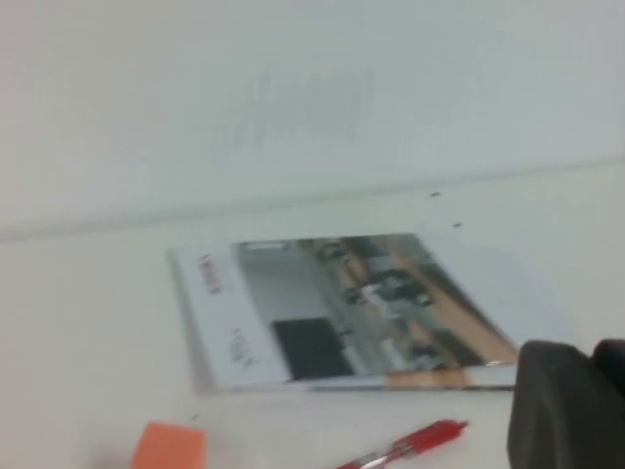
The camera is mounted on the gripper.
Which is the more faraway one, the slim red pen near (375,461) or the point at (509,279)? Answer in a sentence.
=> Checking the slim red pen near (375,461) against the point at (509,279), the farther from the camera turns out to be the point at (509,279).
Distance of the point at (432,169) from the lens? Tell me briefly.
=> The point at (432,169) sits 34.3 inches from the camera.
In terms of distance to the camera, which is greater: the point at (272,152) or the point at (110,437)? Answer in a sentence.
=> Measured from the camera, the farther of the point at (272,152) and the point at (110,437) is the point at (272,152).
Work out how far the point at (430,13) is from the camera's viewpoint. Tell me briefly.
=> The point at (430,13) sits 29.8 inches from the camera.
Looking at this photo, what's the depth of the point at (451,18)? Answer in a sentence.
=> The photo places the point at (451,18) at a depth of 30.4 inches.
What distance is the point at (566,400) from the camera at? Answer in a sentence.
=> From the lens, the point at (566,400) is about 3.3 inches away.
